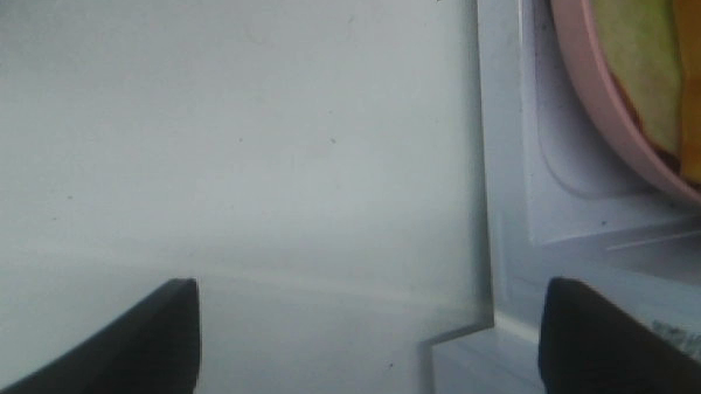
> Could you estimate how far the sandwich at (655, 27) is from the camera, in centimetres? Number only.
22.8
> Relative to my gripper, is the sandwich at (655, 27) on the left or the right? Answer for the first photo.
right
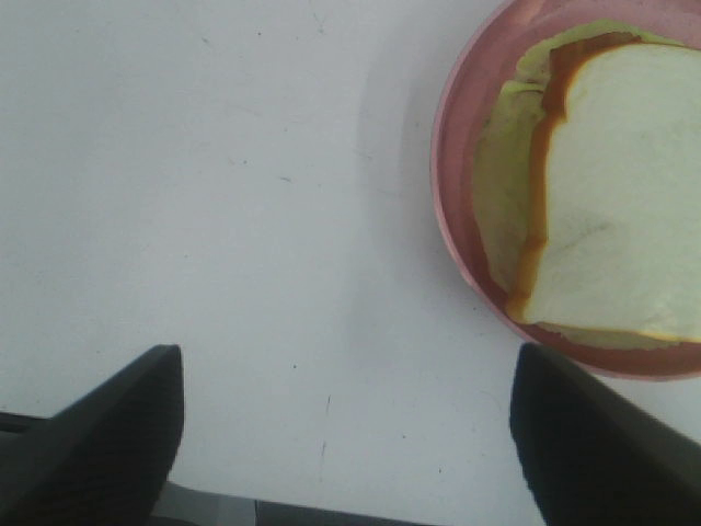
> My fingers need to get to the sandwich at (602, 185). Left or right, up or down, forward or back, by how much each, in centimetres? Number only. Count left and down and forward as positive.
[-11.4, -0.8, 13.3]
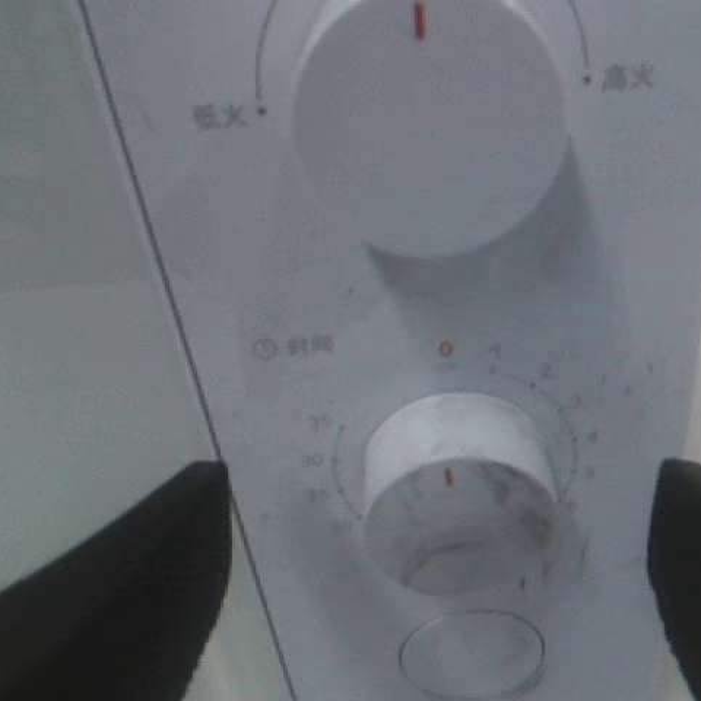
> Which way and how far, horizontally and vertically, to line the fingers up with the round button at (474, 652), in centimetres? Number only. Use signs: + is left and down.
[-0.8, 6.7]
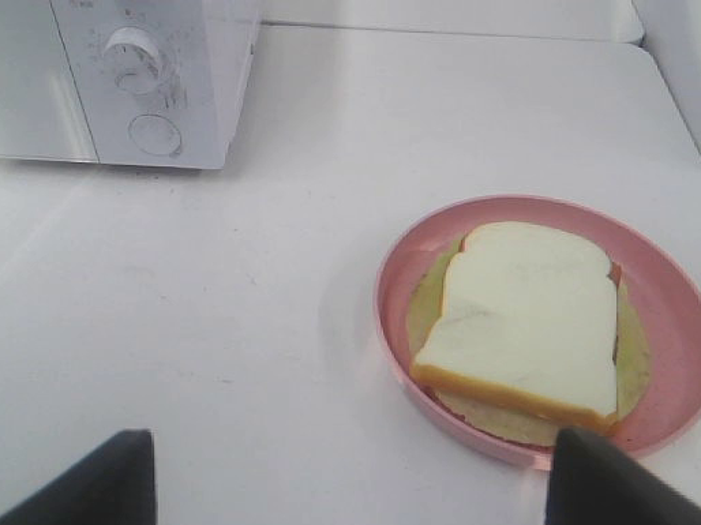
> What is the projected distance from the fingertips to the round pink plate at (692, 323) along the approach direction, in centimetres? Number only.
29.0
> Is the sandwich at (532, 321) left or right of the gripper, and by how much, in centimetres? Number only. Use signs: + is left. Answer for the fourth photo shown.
-10.8
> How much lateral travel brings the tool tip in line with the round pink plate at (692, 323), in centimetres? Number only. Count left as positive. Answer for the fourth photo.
-21.7
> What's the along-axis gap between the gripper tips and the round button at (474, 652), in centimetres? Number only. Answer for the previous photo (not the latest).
3.7
